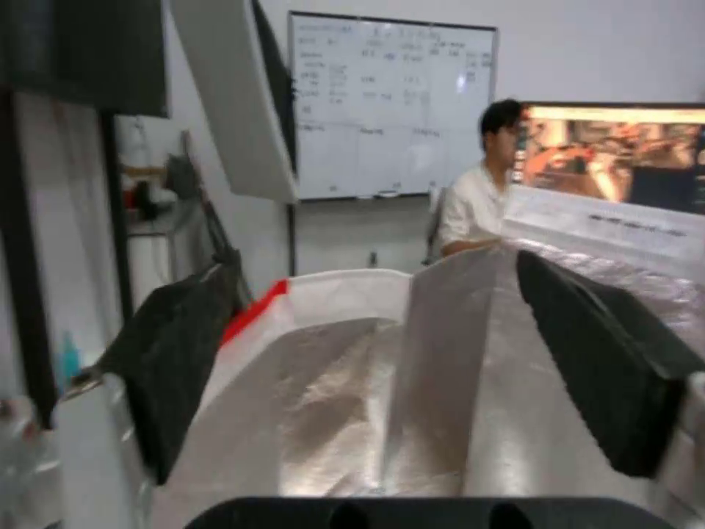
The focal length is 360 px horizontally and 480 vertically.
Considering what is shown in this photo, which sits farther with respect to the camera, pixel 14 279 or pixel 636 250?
pixel 14 279

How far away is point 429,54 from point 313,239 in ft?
4.622

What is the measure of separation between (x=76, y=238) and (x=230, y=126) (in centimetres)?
78.1

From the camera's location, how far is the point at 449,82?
9.208ft

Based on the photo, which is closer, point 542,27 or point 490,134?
point 490,134

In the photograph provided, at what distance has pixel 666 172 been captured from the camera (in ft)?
3.323

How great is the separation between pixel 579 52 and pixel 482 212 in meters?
1.988

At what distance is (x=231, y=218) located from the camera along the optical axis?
2.779 meters

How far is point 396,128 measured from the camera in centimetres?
277.3

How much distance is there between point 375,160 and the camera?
9.062 feet

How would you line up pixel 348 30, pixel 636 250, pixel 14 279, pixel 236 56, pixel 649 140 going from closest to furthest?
pixel 636 250
pixel 14 279
pixel 649 140
pixel 236 56
pixel 348 30

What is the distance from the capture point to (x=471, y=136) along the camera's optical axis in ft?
9.713

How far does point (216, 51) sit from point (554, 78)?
278.7cm

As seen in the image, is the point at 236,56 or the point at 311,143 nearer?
the point at 236,56

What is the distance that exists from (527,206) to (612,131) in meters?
1.068

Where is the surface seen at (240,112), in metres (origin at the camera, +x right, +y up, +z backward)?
(-0.486, 0.492, -1.508)

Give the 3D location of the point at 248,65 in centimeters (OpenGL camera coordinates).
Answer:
(-40.6, 57.6, -135.0)

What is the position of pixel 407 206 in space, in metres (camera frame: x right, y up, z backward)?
(0.465, 0.388, -3.092)

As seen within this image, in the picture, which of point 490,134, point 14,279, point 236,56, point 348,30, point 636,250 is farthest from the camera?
point 348,30

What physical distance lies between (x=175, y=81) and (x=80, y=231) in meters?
1.792

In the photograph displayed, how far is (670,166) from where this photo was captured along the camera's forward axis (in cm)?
100.8

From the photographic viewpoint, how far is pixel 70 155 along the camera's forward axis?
93.7cm

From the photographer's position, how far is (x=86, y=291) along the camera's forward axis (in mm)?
1012
